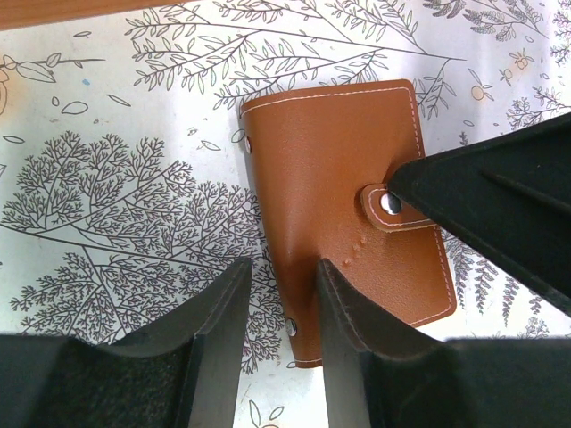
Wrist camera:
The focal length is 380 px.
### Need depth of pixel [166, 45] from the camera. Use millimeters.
150 millimeters

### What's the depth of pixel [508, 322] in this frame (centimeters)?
19.7 centimeters

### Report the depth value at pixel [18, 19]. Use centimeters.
13.0 centimeters

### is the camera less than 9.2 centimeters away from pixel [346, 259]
no

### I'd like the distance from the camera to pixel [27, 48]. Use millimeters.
133 millimeters

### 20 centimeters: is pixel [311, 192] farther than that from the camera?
no

